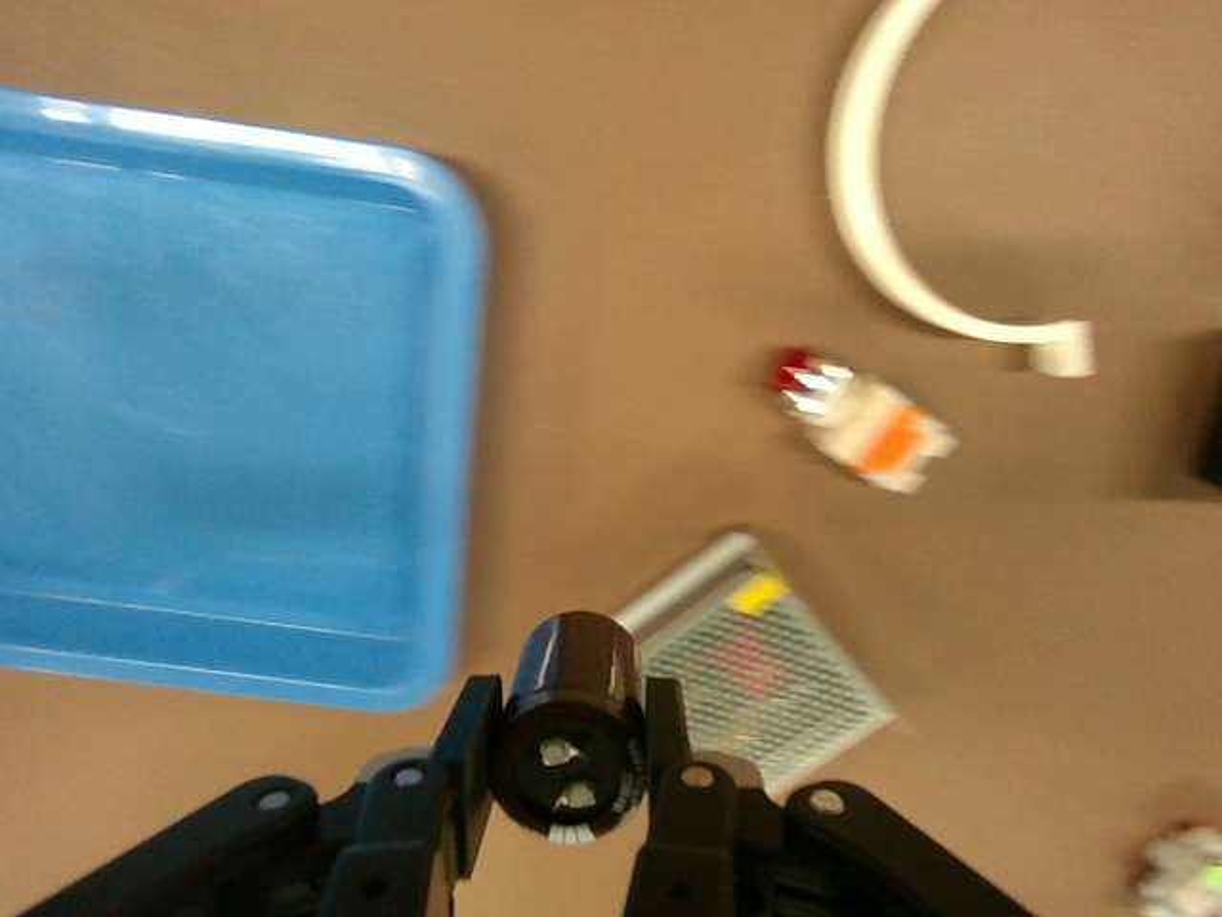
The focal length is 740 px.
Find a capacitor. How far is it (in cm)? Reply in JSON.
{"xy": [575, 669], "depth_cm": 14.9}
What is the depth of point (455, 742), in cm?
13.2
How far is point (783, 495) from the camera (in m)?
0.364
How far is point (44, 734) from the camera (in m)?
0.410
